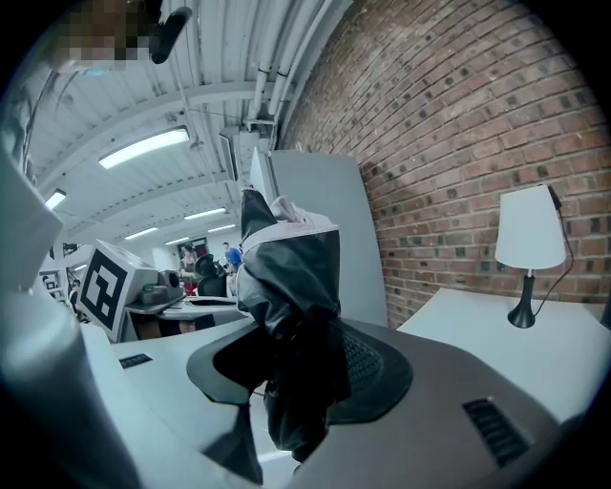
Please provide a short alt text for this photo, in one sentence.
A fisheye view of an indoor workspace shows a dark, glossy object in the centre, a brick wall and a table lamp to the right, and desks in the background.

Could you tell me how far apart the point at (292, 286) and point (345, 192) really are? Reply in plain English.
I get 693 millimetres.

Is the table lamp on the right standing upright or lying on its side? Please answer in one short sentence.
The table lamp is standing upright.

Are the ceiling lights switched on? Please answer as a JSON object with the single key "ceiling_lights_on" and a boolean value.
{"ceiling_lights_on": true}

